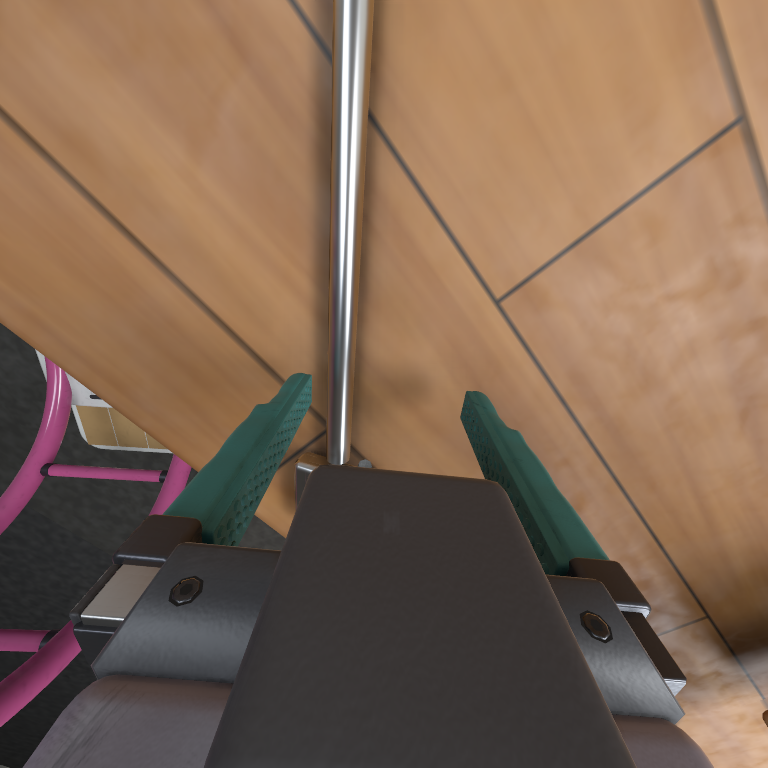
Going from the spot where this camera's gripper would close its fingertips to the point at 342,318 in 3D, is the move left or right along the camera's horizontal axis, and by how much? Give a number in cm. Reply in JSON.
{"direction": "left", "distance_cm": 2.4}

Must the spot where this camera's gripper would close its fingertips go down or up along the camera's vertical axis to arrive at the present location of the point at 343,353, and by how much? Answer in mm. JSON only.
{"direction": "up", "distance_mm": 24}

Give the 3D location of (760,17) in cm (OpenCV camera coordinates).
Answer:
(15.6, -15.2, 13.0)

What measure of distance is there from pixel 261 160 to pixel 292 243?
3.8 centimetres

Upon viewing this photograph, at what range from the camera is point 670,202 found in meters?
0.157

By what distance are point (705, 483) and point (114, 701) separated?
0.329m

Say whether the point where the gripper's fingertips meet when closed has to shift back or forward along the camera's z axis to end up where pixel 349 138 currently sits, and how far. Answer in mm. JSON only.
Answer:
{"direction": "back", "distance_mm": 34}

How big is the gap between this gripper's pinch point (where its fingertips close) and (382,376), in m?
0.030

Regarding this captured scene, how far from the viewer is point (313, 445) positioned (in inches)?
8.57

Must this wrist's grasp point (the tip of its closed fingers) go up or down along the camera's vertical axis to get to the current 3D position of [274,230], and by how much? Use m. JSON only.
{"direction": "up", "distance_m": 0.087}

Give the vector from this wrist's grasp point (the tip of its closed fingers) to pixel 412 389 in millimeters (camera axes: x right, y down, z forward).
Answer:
(16, -3, 31)

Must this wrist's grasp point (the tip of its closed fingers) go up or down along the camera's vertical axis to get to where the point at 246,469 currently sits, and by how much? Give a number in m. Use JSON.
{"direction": "down", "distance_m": 0.019}

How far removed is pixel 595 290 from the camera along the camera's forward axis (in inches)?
6.86

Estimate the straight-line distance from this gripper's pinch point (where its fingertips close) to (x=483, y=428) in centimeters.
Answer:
5.5

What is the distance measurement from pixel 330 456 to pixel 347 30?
20.2cm

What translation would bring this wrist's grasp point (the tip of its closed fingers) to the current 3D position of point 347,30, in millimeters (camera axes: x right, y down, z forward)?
(-16, -143, -47)

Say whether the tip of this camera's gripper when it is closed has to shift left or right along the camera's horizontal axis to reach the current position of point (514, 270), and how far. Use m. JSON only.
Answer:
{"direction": "right", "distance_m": 0.069}

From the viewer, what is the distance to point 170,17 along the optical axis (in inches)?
5.18

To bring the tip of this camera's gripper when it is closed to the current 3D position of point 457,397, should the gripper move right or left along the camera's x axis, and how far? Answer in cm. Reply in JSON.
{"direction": "right", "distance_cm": 4.5}

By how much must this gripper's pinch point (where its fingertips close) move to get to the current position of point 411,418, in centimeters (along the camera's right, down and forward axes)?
(1.6, 1.6, 4.0)
